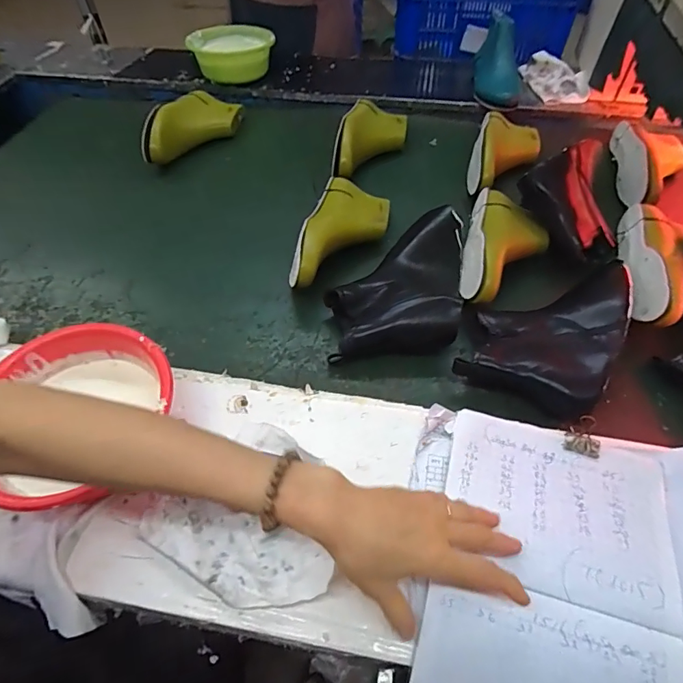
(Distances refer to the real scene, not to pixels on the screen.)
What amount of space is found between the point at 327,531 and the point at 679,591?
31.7 cm

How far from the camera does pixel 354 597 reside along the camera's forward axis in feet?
1.315

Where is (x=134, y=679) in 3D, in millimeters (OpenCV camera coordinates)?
(-185, 302, 404)

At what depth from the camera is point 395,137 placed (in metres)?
0.875

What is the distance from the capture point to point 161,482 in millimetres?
306

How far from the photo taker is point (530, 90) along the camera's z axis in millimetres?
1009

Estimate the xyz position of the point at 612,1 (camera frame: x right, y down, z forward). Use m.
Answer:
(0.547, -0.685, 0.913)

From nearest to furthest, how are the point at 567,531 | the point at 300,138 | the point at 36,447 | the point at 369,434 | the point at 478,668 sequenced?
the point at 36,447 < the point at 478,668 < the point at 567,531 < the point at 369,434 < the point at 300,138

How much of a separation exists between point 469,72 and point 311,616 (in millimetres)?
1158

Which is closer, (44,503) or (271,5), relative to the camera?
(44,503)

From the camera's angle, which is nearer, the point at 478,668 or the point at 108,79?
the point at 478,668

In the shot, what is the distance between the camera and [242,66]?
0.995 metres

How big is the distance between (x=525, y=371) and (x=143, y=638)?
0.481 meters

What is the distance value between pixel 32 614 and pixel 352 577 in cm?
33.6

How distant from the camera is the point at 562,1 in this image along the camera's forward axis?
1010 mm

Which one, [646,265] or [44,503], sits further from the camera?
[646,265]

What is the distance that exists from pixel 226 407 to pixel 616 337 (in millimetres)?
463

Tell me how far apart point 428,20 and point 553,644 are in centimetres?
125.6

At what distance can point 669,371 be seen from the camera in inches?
22.19

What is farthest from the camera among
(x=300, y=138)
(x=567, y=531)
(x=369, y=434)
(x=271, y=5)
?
(x=271, y=5)

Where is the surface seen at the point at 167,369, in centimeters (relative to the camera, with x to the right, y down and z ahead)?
(-17.9, 2.9, 46.6)

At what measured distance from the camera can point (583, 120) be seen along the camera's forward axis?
0.958 meters

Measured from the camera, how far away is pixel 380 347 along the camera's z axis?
1.897 feet
